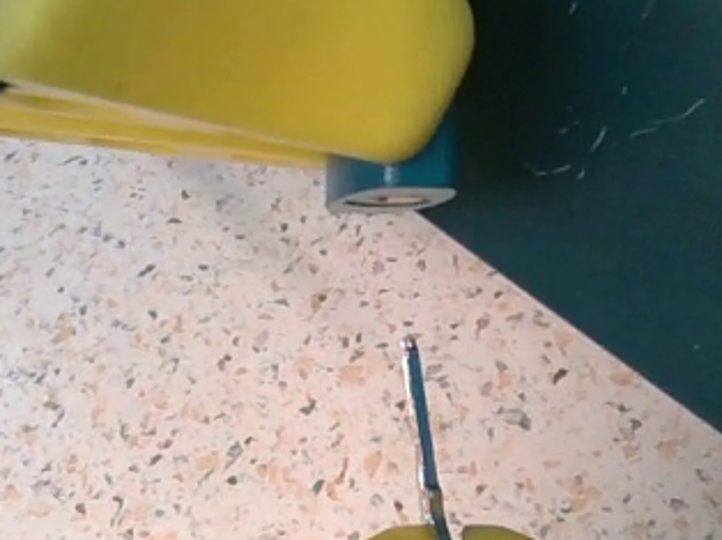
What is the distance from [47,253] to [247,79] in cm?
18.1

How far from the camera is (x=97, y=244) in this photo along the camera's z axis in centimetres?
23.2

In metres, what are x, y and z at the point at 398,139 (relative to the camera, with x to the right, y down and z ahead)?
(0.004, -0.012, 0.085)

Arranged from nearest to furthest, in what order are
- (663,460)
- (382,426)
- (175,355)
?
(663,460) < (382,426) < (175,355)

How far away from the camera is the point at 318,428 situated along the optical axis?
18.9 cm

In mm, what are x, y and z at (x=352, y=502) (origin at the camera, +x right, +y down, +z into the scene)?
(-1, 45, 179)

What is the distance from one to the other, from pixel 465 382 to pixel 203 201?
85 millimetres

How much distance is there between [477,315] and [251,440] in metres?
0.054

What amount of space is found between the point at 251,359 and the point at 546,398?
66 millimetres

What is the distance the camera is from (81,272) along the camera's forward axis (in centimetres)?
22.9

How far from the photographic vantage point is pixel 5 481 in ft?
0.678

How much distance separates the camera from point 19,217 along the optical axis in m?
0.246

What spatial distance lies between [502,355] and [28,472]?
10.8 centimetres

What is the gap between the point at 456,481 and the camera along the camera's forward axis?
174 mm

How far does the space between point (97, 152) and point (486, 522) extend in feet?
0.481

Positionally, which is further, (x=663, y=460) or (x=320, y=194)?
(x=320, y=194)

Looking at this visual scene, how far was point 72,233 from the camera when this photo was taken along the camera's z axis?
23.7 centimetres

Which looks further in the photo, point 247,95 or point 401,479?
point 401,479

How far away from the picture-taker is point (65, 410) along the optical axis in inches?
8.30

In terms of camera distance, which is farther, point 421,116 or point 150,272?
point 150,272

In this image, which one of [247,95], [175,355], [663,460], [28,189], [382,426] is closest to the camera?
[247,95]

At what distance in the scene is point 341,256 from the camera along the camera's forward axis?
20.8 cm

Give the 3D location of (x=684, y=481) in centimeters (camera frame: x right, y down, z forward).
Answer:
(5.9, 3.9, 16.0)
